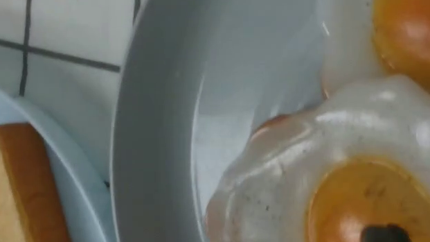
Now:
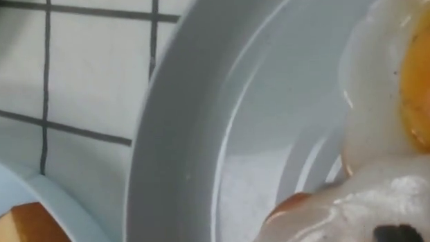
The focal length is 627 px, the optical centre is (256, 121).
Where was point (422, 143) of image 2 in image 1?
[390, 65]
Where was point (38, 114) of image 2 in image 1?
[19, 39]
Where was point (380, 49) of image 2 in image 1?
out of view
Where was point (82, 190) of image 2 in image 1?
[62, 111]
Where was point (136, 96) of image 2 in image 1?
[121, 21]
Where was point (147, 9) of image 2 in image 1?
out of view
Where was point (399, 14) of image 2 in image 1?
out of view
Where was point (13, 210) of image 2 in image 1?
out of view
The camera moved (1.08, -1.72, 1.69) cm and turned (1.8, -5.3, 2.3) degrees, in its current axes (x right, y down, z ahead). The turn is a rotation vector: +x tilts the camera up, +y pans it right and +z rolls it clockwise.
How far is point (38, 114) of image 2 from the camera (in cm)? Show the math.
In image 1: (19, 39)
Lens distortion: small
With the camera's turn undone = (19, 39) rotated by (-1.8, 5.3, -2.3) degrees = (81, 69)
Disparity in y = 69 - 114 = -45 px
Pixels from centre = 69 - 121 = -52 px
Depth = (focal length · move down - pixels from centre · move ahead) / disparity = (627 · (-1.72) - (-52) · 1.69) / (-45) = (-1078.44 - (-87.88)) / (-45) = -990.56 / (-45) = 22.0 cm
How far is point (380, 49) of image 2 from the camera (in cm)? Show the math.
In image 1: out of view, so can't triangulate
Depth by eye ≈ 14.5 cm
